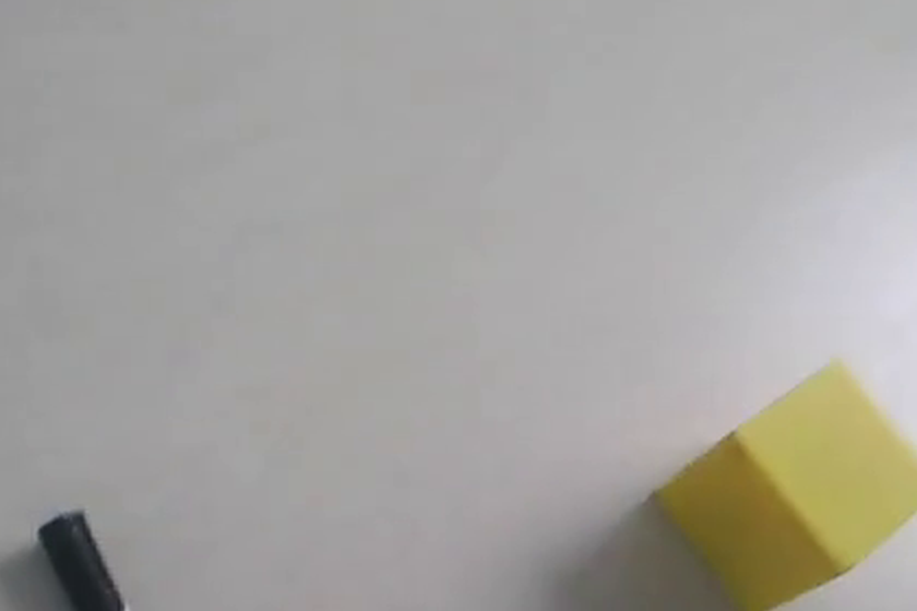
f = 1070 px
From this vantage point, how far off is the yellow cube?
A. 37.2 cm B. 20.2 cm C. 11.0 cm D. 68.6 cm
A. 37.2 cm
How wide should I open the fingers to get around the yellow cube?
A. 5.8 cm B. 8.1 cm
B. 8.1 cm
